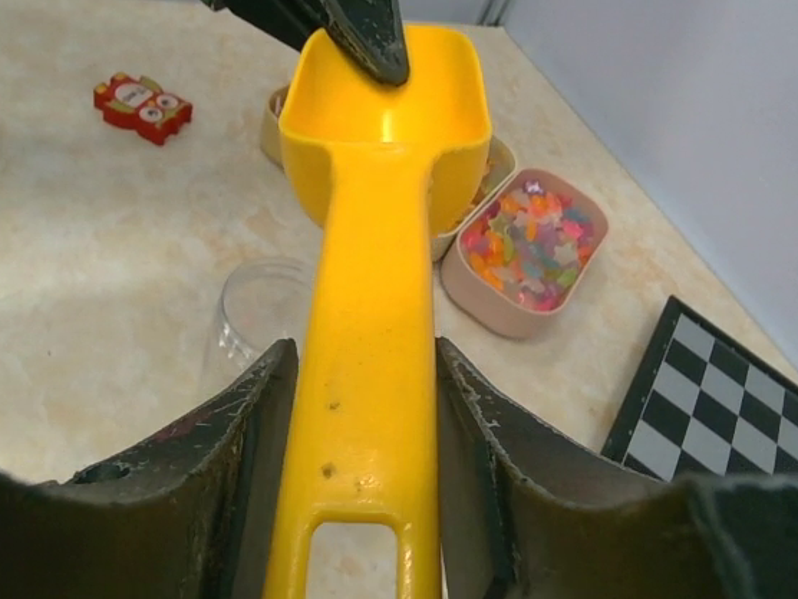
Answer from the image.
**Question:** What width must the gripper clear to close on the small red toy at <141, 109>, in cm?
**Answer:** My estimate is 7.3 centimetres.

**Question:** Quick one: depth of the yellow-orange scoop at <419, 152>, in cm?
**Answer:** It's 16.7 centimetres away.

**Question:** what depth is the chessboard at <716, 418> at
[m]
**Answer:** Roughly 0.489 metres.

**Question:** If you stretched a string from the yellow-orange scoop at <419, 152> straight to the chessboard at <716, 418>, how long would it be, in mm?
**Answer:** ~438 millimetres

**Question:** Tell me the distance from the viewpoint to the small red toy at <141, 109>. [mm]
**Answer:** 509 millimetres.

